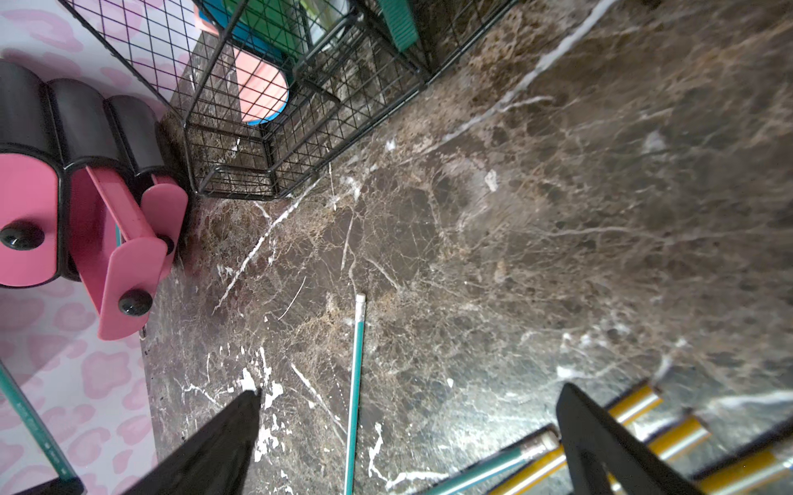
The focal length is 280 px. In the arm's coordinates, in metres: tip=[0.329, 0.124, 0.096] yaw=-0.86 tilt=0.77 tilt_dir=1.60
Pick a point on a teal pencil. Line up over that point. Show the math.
Teal pencil: at (362, 296)
Spot straight below the gripper: (490, 341)
Offset right in the image: about -0.095 m
Offset up in the image: about 0.015 m
Image right, in the arm's axes = (cos(yaw), sin(yaw)) = (cos(-0.86), sin(-0.86)) = (0.652, -0.758)
Image up, in the arm's axes = (-sin(yaw), cos(yaw)) = (0.758, 0.652)
Move = offset right * image right + offset up * image up = -0.095 * (0.652, -0.758) + 0.015 * (0.758, 0.652) = (-0.051, 0.082) m
Target = tip + move = (0.329, 0.124) + (-0.051, 0.082) = (0.278, 0.206) m
Distance to move = sqrt((-0.051)^2 + 0.082^2) = 0.097 m
Lined up already (within 0.02 m)? 0.097 >= 0.02, so no
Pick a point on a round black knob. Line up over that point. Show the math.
Round black knob: at (136, 301)
Spot straight below the gripper: (490, 341)
Offset right in the image: about -0.386 m
Offset up in the image: about -0.013 m (as if seen from straight overhead; perspective puts the point's pixel above the landing spot)
Image right, in the arm's axes = (cos(yaw), sin(yaw)) = (cos(-0.86), sin(-0.86)) = (0.652, -0.758)
Image up, in the arm's axes = (-sin(yaw), cos(yaw)) = (0.758, 0.652)
Move = offset right * image right + offset up * image up = -0.386 * (0.652, -0.758) + (-0.013) * (0.758, 0.652) = (-0.262, 0.284) m
Target = tip + move = (0.329, 0.124) + (-0.262, 0.284) = (0.067, 0.408) m
Distance to move = sqrt((-0.262)^2 + 0.284^2) = 0.386 m
Lined up already (within 0.02 m)? 0.386 >= 0.02, so no
